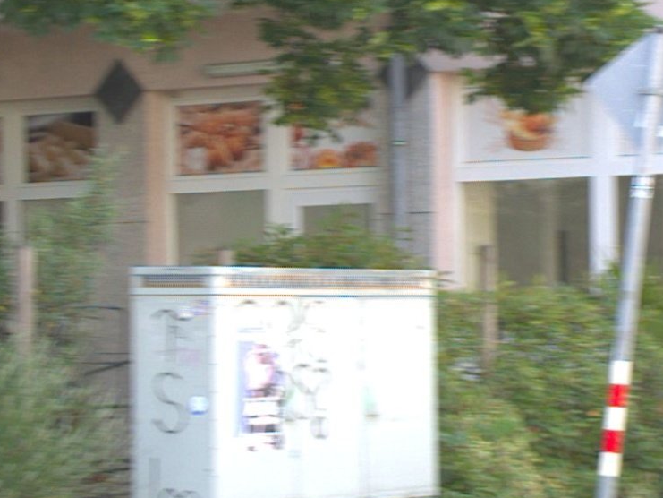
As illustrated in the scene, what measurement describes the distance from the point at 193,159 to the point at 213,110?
1.43 feet

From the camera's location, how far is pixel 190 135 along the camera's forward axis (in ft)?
81.1

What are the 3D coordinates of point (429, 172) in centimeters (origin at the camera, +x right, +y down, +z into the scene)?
(73, -57, 2298)

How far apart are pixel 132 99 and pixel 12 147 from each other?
1.70 metres

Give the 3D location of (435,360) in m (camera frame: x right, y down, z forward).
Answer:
(0.54, 0.58, 16.10)

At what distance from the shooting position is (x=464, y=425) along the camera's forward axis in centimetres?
1693

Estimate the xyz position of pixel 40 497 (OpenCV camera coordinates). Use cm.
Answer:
(-133, 113, 1399)

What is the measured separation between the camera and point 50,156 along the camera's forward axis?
25.6 meters

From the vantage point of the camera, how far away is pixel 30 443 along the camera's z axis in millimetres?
13992

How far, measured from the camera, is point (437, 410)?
52.7 feet

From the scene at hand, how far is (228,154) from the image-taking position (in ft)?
80.5

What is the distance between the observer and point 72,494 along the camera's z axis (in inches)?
558

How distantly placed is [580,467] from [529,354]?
734 millimetres

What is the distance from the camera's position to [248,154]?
962 inches

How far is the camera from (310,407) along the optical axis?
49.6 ft
